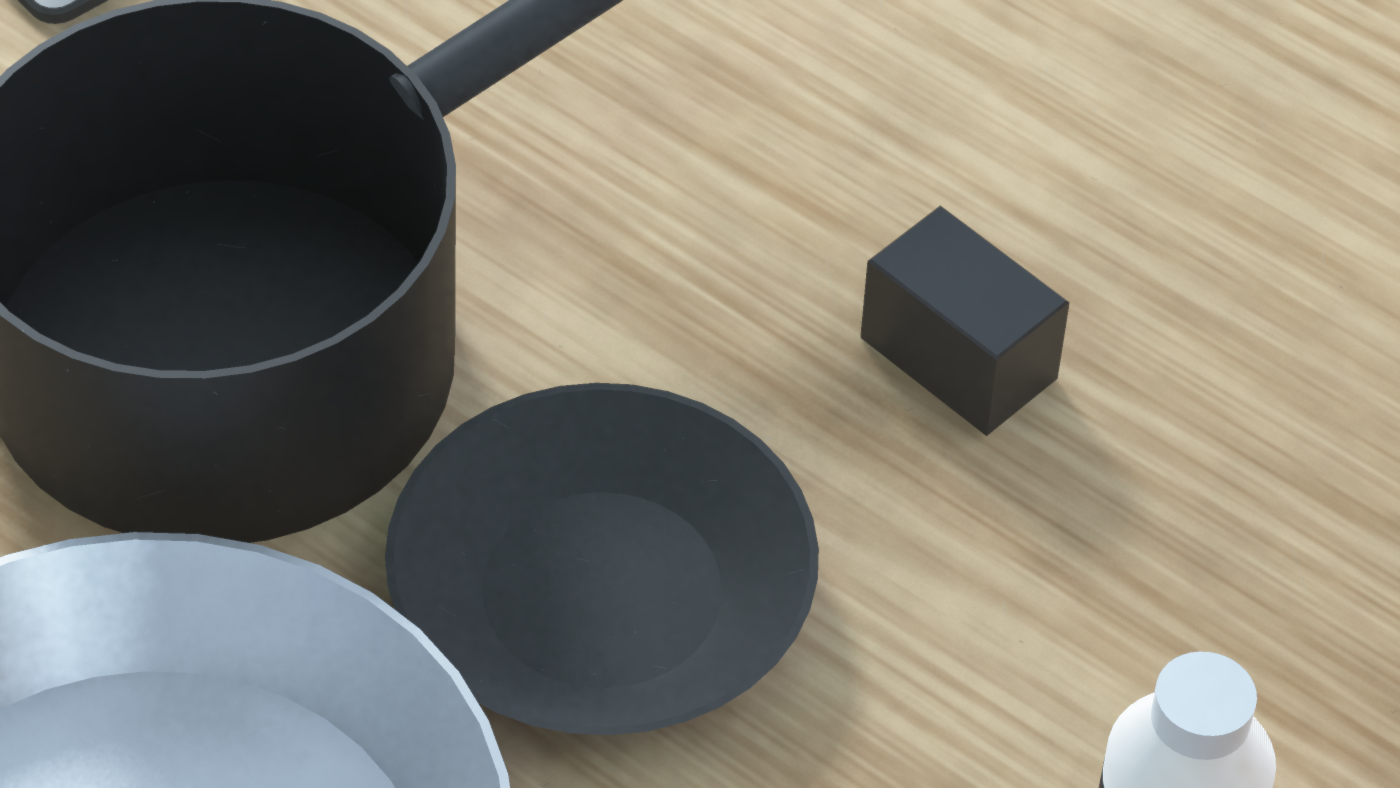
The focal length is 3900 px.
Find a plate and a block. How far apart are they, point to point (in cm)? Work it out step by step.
Plate: pixel (604, 557), depth ≈ 132.0 cm
Block: pixel (963, 319), depth ≈ 133.7 cm
Difference in the image plane ≈ 14.7 cm
Depth difference = 133.7 − 132.0 = 1.7 cm
Distance = √(difference in the image plane² + depth difference²) = √(14.7² + 1.7²) = 14.8 cm
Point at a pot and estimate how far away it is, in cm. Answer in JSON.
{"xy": [234, 254], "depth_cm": 139.9}
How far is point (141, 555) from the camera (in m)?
1.272
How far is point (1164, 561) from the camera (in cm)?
133.0
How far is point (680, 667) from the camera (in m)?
1.292
